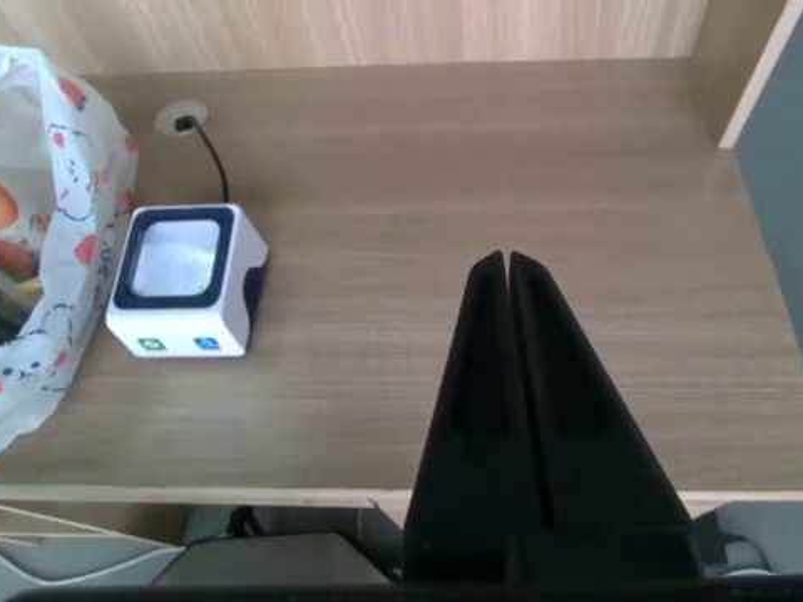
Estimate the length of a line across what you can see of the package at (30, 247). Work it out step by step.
Actual size ≈ 29.1 cm
Opposite edges: (30, 49), (30, 430)
Size in the image = 430 - 49 = 381 px
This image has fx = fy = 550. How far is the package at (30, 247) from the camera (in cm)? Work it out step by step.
Depth = focal length · actual size / size in the image = 550 · 29.1 / 381 = 42.0 cm
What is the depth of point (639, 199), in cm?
51.2
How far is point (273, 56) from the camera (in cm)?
61.5
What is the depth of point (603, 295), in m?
0.460
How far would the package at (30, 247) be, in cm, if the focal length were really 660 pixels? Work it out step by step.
Depth = focal length · actual size / size in the image = 660 · 29.1 / 381 = 50.4 cm
